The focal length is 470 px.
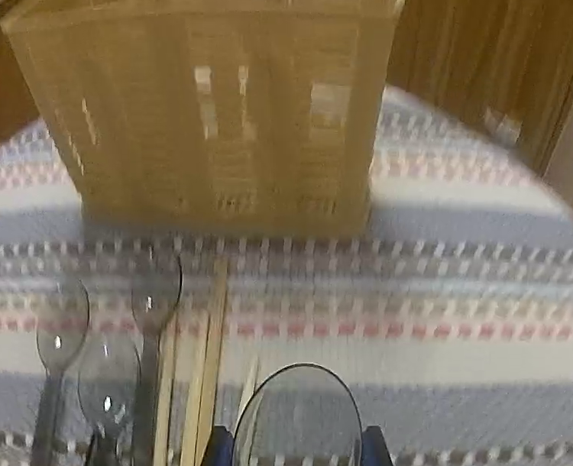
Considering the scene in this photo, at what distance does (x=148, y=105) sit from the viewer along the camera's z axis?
20.3cm

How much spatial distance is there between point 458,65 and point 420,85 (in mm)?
120

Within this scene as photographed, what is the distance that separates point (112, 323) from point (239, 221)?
8.8 centimetres

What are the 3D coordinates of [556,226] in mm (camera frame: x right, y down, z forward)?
(177, -12, 276)

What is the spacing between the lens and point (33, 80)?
0.199m

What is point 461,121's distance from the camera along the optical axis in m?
1.218

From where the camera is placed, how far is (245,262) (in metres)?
0.257

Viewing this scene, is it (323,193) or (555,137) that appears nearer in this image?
(323,193)

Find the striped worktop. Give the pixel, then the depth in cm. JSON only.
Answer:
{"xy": [493, 308], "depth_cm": 23.6}

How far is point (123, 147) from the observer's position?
0.227 metres

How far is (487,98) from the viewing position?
1136 mm

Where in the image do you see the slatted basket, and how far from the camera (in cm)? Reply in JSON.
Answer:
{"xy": [209, 86], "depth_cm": 19.3}

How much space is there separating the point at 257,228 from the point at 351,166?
6.6cm

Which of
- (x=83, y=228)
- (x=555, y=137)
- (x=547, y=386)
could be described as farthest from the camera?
(x=555, y=137)

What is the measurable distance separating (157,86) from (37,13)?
9.2cm

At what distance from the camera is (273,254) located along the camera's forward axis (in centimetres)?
26.1

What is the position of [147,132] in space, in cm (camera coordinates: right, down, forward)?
(-6.5, -5.0, 21.6)

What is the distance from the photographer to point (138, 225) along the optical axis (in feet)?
0.897
